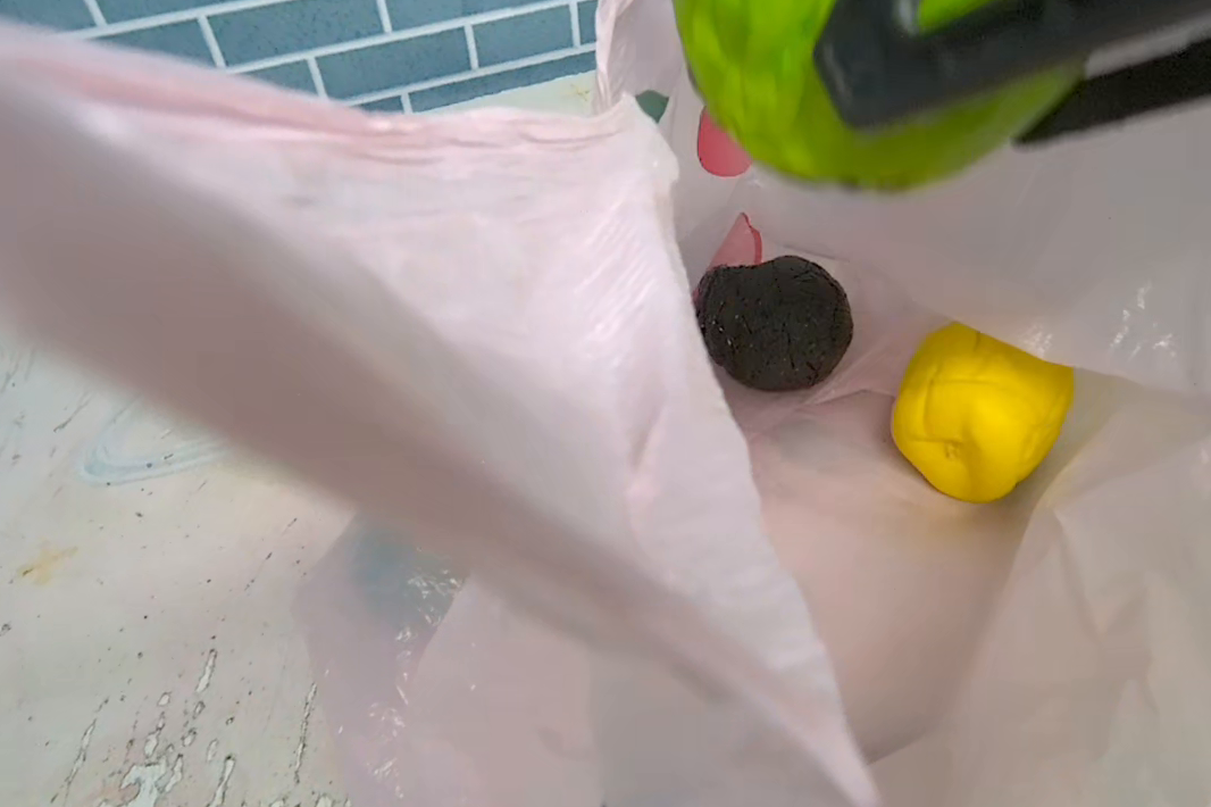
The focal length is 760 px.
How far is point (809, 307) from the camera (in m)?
0.324
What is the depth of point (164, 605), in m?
0.320
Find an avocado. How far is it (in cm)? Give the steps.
Location: (770, 325)
Opposite edges: (766, 262), (786, 392)
Apparent span = sqrt((786 - 766)**2 + (392 - 262)**2) = 132 px
Real span ~ 5.4 cm
Distance = focal length * real span / apparent span = 760 * 5.4 / 132 = 31.1 cm
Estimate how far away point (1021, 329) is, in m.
0.252
